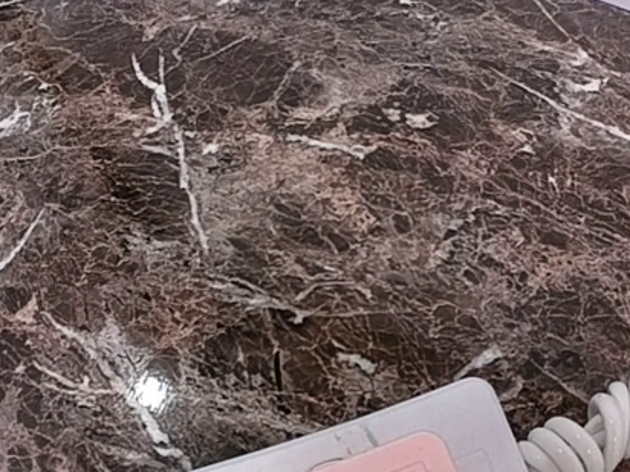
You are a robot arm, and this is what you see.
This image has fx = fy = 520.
Guess how far the surface at [324, 303] is from the lens. Answer in centimetres. Digits only. -> 21.7
From this vantage point, how far off is the surface at [161, 320] in centimetres? Digits only. -> 22.2
I wonder if the surface at [115, 397] is further away from the camera than the surface at [86, 281]. Return a boolean. -> False
If you measured from the camera, would the surface at [548, 28] or the surface at [95, 404] be closer? -> surface at [95, 404]
Between the surface at [248, 243] and the surface at [548, 28], how far is it in centimetres? Digits only. -> 23.4
